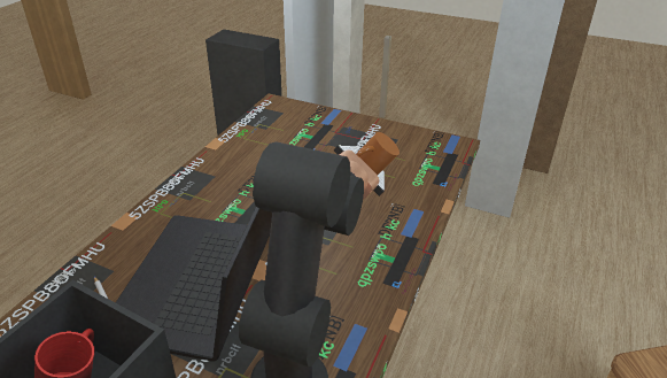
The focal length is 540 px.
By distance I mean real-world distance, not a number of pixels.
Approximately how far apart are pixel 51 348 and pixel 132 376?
5.79 inches

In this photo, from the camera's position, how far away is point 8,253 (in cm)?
233.2

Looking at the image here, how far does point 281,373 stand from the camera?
827 millimetres

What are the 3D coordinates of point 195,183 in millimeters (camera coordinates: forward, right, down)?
(1374, -354, -15)

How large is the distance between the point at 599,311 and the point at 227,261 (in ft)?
5.338

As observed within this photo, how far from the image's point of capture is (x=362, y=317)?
1.042m

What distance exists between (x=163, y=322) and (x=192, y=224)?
0.276 m

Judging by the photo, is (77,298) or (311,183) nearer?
(311,183)

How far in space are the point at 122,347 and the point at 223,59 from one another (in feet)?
4.758

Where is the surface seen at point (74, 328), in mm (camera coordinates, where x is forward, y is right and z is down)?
(900, -434, 232)

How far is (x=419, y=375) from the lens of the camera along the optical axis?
1.904 meters

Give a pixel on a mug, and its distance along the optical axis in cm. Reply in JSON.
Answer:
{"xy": [62, 362], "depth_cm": 84.1}

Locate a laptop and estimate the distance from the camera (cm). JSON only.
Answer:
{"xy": [194, 280], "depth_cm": 109.0}

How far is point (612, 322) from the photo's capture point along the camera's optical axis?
6.899 feet

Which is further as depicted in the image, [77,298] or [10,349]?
[77,298]

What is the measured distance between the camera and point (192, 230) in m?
1.213

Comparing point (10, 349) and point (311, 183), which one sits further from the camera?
point (10, 349)

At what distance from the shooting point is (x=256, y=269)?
1.137 metres

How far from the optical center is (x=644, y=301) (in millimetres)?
2187
